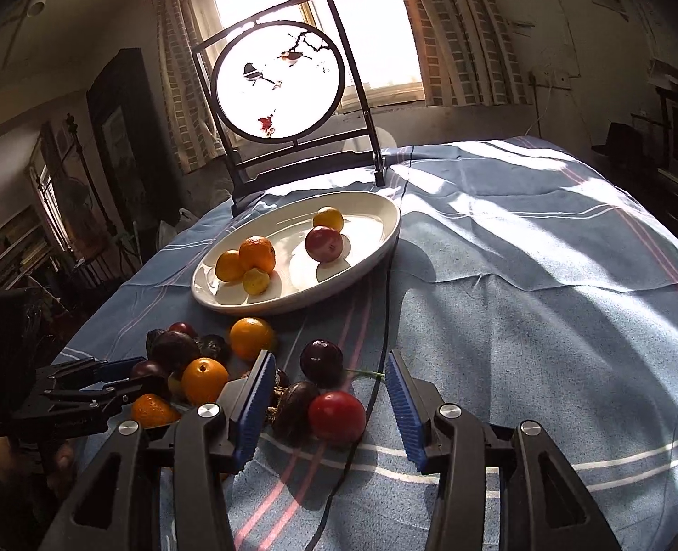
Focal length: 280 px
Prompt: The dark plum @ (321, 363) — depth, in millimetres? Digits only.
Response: 172

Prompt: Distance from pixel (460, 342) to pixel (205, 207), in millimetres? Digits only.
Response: 1633

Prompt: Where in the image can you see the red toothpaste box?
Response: not found

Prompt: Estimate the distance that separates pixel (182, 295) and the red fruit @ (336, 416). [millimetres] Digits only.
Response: 313

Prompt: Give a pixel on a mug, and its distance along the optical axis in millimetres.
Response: not in this picture

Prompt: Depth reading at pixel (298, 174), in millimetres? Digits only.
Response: 615

